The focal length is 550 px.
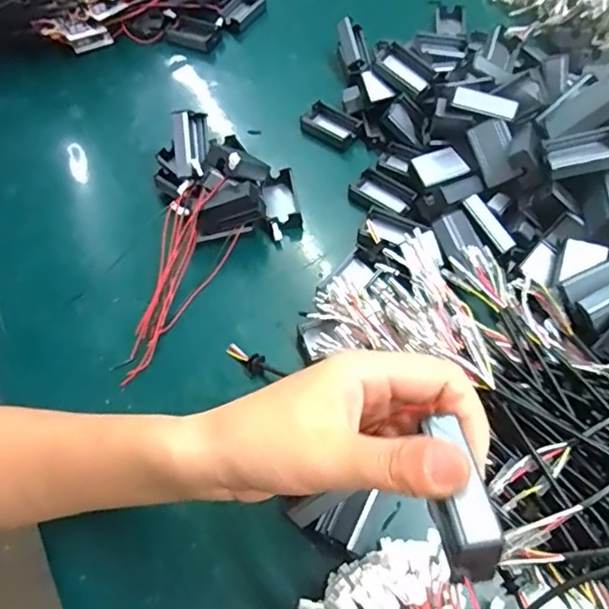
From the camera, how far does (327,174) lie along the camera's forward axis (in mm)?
501

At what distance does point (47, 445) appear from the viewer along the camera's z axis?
280 mm

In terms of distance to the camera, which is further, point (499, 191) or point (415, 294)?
point (499, 191)

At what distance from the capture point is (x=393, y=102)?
48.1 centimetres

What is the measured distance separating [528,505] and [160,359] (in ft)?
0.855

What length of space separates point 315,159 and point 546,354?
0.266 metres

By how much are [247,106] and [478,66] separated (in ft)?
0.704

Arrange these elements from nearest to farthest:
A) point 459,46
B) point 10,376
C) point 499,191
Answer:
point 10,376 < point 499,191 < point 459,46

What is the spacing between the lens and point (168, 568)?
0.333 m

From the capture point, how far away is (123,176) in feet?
1.604

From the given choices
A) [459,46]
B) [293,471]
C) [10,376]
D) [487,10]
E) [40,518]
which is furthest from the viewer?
[487,10]

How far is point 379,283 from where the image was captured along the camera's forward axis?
0.404m

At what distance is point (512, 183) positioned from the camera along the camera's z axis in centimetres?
43.3

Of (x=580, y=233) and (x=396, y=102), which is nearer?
(x=580, y=233)

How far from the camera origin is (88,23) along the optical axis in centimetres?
56.2

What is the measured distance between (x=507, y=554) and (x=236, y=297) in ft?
0.822

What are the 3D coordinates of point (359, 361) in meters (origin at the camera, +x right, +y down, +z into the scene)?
(0.023, 0.024, 0.233)

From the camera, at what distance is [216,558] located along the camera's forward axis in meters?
0.336

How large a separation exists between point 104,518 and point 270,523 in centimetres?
10.3

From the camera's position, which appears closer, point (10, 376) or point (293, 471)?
point (293, 471)

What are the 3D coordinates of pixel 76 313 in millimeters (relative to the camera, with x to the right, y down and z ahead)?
(-169, 7, 407)

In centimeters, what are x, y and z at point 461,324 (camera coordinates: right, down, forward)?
(10.5, 1.4, 36.8)

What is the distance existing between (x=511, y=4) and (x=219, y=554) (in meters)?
0.599
